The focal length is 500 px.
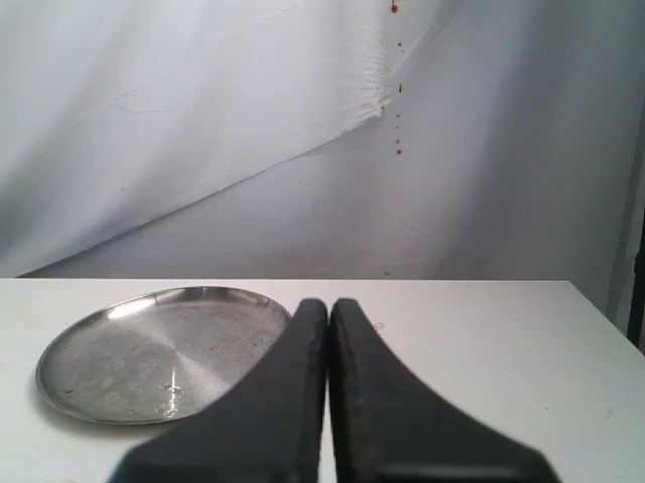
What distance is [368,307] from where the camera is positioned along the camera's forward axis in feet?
2.17

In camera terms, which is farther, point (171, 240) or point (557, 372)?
point (171, 240)

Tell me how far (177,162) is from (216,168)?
7.3 cm

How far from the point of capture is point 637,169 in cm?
90.3

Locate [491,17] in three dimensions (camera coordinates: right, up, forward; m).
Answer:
(0.280, 0.336, 0.825)

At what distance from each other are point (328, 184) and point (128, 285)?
15.84 inches

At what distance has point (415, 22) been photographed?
83.2 centimetres

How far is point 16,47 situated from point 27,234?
1.204ft

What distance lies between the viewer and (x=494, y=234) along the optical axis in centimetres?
97.3

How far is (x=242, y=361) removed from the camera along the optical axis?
529 millimetres

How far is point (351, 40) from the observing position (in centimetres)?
84.6

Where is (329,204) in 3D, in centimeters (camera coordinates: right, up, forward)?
(1.5, 3.3, 96.6)

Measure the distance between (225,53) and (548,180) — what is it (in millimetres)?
628

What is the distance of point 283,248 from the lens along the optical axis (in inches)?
39.73

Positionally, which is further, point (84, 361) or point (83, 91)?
point (83, 91)

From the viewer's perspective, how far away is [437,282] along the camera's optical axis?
73.5cm

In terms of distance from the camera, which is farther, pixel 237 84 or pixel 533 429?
pixel 237 84

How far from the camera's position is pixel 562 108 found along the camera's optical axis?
2.870 ft

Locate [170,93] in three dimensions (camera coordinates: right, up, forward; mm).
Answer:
(-270, 231, 895)

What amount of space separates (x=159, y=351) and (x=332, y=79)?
1.787ft

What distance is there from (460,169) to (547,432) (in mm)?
563
